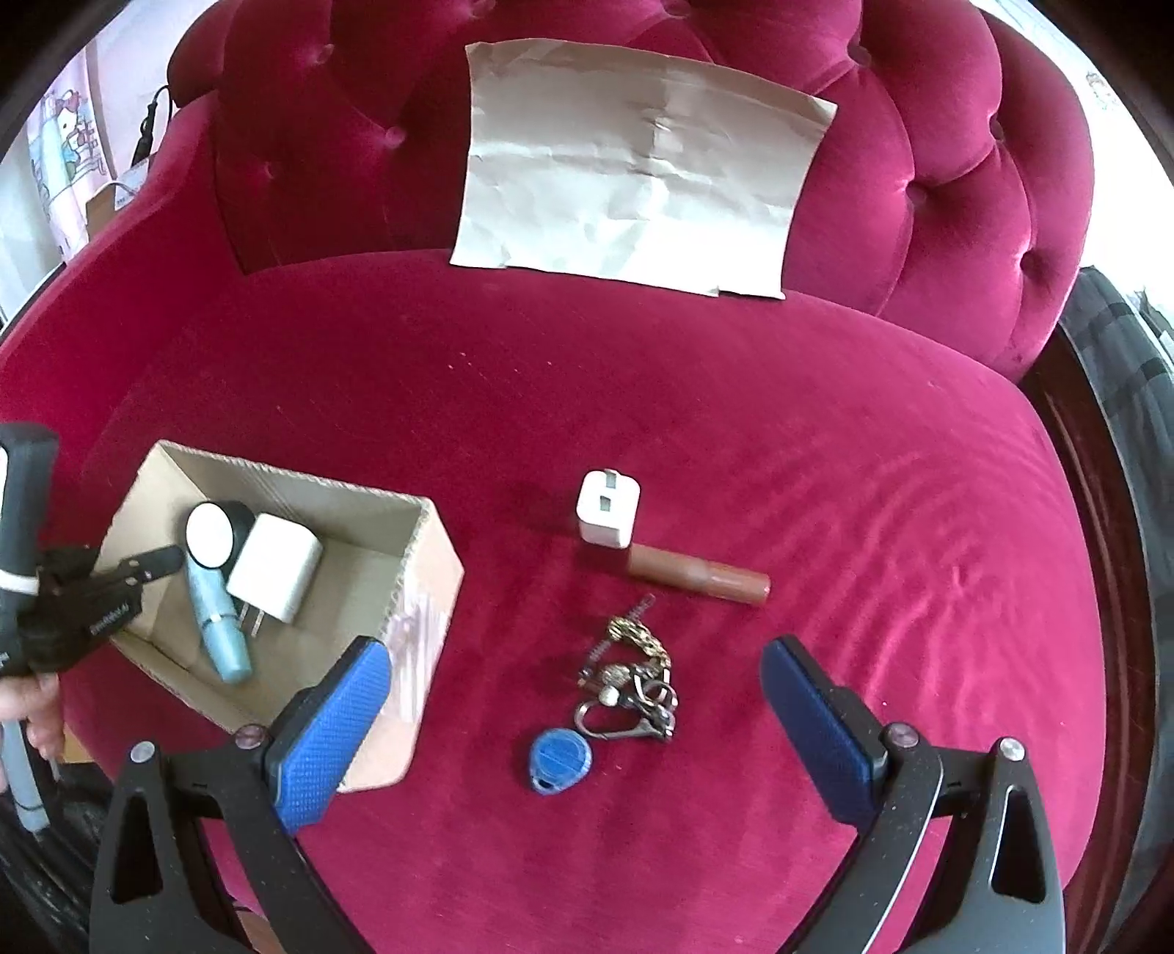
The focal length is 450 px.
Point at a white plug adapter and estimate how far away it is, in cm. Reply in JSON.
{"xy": [609, 498], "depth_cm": 21.1}
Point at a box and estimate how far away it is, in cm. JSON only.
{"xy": [356, 584], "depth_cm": 21.5}
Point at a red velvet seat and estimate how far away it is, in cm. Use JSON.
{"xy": [805, 439], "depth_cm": 26.7}
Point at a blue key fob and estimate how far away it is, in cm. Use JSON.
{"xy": [560, 753], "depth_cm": 18.0}
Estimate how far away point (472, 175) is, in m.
0.324
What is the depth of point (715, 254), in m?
0.345
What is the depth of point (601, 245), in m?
0.351
